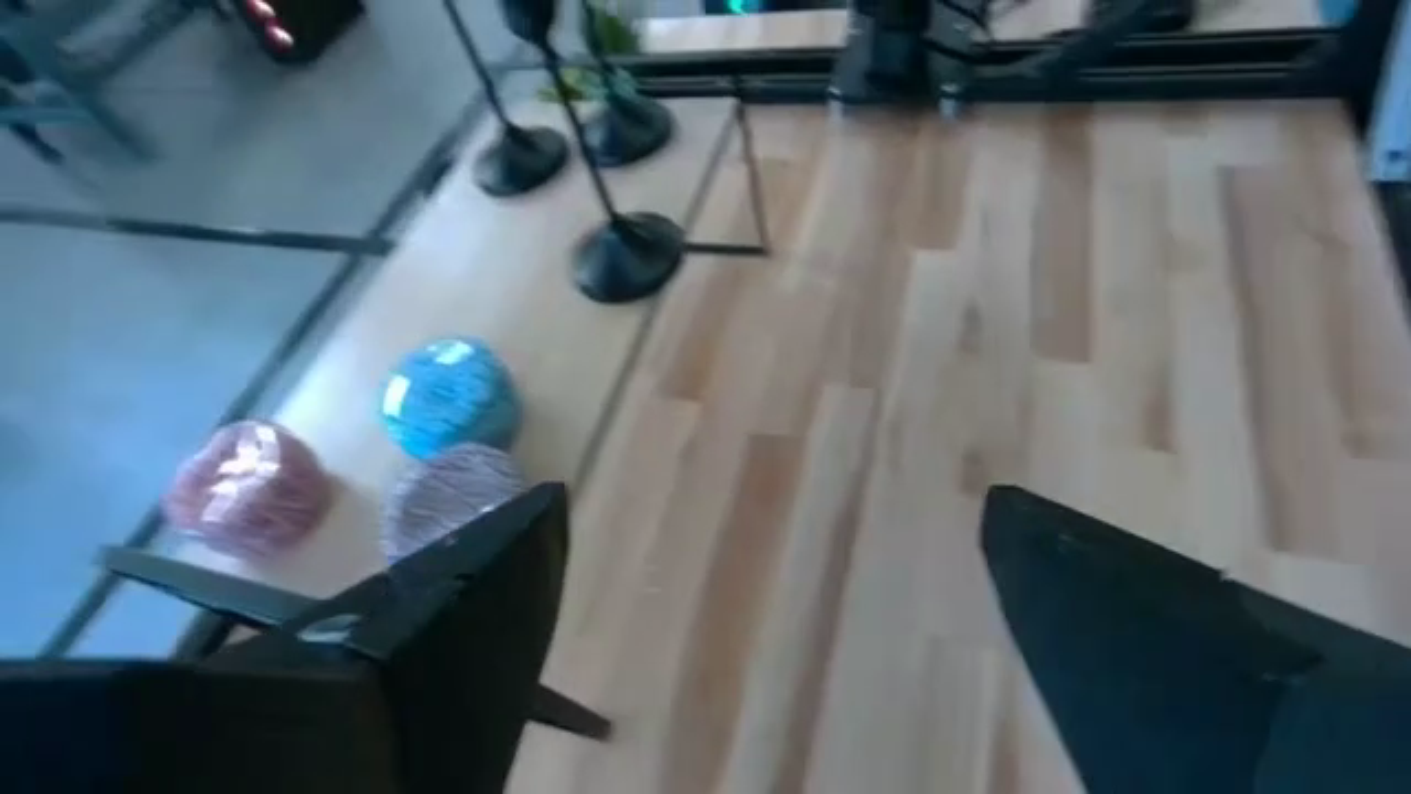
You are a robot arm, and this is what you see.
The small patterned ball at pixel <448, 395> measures 6.0 centimetres across.
